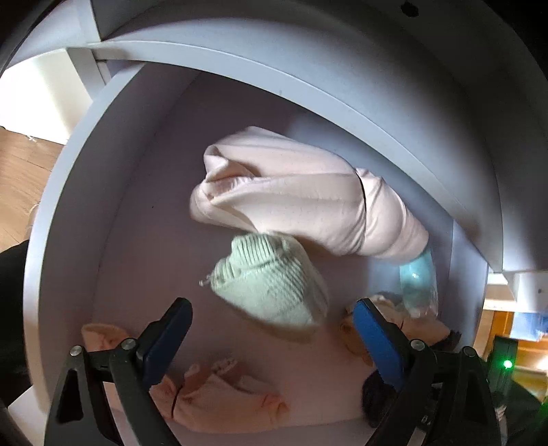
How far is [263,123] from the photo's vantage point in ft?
0.654

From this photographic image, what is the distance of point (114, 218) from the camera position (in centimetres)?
14.4

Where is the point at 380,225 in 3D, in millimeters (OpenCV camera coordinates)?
(85, -10, 150)

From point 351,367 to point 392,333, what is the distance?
0.532 feet

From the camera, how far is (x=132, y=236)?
157 millimetres

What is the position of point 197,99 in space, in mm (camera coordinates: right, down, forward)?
(-82, -151, 183)

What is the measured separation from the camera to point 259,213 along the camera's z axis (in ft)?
0.470

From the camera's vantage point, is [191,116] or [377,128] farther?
[191,116]

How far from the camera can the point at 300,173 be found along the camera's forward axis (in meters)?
0.141

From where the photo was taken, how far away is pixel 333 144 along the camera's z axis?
21.9 centimetres

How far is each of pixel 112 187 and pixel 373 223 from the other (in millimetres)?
204

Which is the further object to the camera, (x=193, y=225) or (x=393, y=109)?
(x=193, y=225)

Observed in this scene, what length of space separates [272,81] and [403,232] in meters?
0.157

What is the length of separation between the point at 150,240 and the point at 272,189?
113mm

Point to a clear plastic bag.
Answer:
(418,281)

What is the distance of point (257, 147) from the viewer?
146 millimetres

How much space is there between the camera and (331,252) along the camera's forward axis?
164mm

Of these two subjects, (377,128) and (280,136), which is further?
(280,136)
